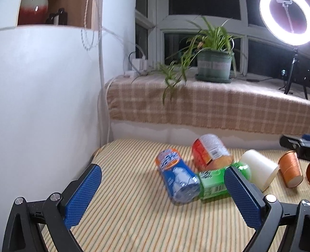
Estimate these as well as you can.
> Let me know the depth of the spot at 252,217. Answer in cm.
About 5.9cm from the camera.
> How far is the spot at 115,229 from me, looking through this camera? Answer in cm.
Looks like 21.9cm.
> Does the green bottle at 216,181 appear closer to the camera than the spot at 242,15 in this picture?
yes
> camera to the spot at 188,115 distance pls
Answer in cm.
45.7cm, roughly.
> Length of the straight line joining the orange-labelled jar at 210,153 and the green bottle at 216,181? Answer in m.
Roughly 0.074m.
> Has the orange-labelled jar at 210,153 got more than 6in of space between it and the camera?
yes
